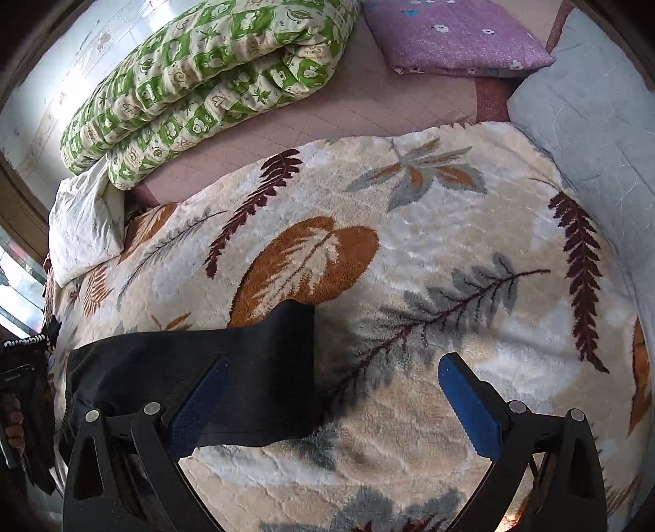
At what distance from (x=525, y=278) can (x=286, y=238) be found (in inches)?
9.40

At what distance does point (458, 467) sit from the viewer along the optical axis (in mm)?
119

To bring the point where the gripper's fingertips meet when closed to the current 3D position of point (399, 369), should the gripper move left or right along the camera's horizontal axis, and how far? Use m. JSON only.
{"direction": "right", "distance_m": 0.046}

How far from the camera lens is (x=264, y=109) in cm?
26.9

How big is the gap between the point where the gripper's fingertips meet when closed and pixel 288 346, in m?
0.053

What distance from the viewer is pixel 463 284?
0.186 metres

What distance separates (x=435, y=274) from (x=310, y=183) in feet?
0.653

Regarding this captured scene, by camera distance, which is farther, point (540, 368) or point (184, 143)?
point (184, 143)

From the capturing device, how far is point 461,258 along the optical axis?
0.648 ft

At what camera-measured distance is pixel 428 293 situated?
191 millimetres

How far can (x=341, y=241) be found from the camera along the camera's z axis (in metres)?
0.244

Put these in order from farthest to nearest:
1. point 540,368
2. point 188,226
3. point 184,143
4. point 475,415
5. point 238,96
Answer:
1. point 188,226
2. point 184,143
3. point 238,96
4. point 540,368
5. point 475,415

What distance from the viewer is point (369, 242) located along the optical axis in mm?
234

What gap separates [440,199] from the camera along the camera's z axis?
23.8 centimetres

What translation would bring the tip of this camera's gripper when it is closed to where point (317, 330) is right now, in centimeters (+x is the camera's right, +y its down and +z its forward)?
(-1.5, 0.4, 7.4)

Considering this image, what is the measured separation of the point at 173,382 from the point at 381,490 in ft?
0.688

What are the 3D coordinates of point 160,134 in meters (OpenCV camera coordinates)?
(-0.257, -0.218, 0.259)

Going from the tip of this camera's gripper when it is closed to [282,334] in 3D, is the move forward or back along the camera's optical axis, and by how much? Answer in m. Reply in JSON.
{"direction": "forward", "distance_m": 0.044}

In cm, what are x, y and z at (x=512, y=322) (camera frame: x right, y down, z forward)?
(13.8, 3.2, 15.7)

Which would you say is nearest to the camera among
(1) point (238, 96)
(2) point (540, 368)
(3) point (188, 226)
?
(2) point (540, 368)

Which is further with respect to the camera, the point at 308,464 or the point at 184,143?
the point at 184,143

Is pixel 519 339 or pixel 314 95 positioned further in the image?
pixel 314 95

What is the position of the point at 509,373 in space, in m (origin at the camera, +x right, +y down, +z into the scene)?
(0.126, 0.066, 0.140)

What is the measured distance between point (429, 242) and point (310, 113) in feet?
0.859

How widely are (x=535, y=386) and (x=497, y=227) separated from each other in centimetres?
14.8

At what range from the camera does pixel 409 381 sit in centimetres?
16.3

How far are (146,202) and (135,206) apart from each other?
1.56 inches
